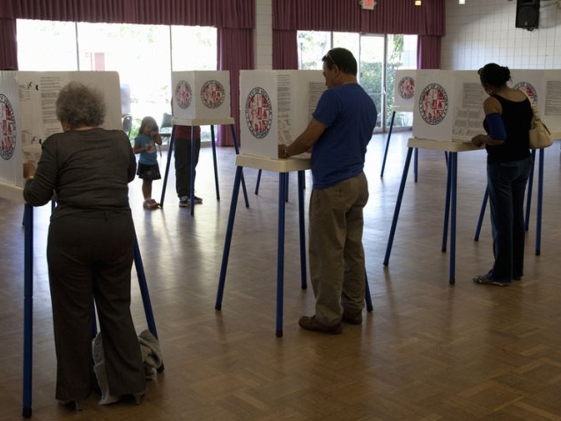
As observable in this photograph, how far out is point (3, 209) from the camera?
7343 mm

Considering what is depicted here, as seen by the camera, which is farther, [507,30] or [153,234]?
[507,30]

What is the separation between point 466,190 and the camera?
831cm

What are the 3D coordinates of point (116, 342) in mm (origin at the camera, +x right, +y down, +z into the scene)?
(-653, 525, 2940)

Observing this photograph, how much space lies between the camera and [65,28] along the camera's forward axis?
443 inches

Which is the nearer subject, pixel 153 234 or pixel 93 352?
pixel 93 352

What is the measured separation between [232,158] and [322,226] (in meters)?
8.01

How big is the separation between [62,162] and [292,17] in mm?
11471

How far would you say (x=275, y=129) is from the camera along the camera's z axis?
377 centimetres

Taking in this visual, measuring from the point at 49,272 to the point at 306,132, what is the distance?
1389mm

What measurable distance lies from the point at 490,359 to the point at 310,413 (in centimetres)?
102

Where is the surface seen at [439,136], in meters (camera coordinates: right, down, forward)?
(1.03, -0.48, 4.79)

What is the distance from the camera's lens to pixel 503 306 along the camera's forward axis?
4.24 meters

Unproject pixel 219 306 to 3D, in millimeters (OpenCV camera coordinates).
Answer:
(-349, 553, 4229)

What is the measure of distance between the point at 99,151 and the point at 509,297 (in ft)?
9.01

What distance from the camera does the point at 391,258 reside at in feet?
17.6

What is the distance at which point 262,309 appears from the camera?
4235mm

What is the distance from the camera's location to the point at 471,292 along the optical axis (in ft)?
14.8

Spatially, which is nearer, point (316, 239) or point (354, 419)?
point (354, 419)

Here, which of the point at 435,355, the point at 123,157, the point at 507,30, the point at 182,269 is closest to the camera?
the point at 123,157

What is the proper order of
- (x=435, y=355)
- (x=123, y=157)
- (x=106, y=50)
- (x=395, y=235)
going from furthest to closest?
(x=106, y=50) > (x=395, y=235) > (x=435, y=355) > (x=123, y=157)

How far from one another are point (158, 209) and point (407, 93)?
149 inches

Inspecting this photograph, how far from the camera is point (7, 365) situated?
11.2 feet
